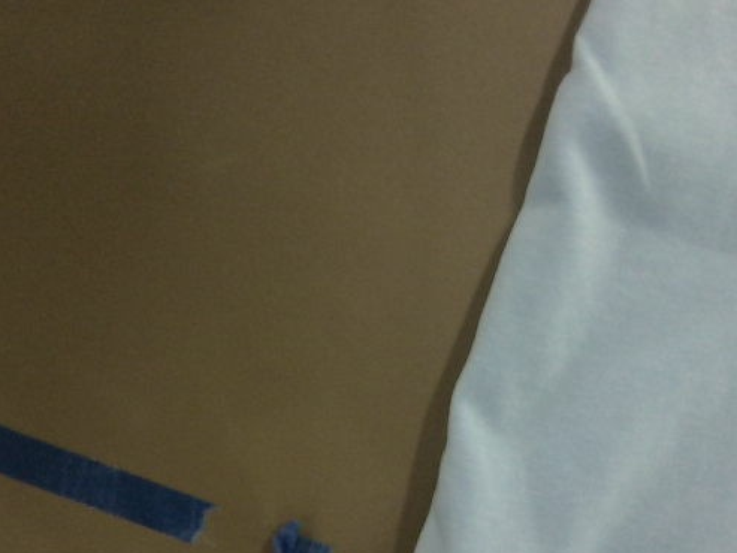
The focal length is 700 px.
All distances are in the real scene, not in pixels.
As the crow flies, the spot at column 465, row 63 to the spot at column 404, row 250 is two inches.
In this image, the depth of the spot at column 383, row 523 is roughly six inches.
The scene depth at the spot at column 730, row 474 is six inches.
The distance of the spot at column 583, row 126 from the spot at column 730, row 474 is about three inches.
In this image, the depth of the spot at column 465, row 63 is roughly six inches.
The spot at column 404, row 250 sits six inches from the camera.
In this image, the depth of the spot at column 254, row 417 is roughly six inches.
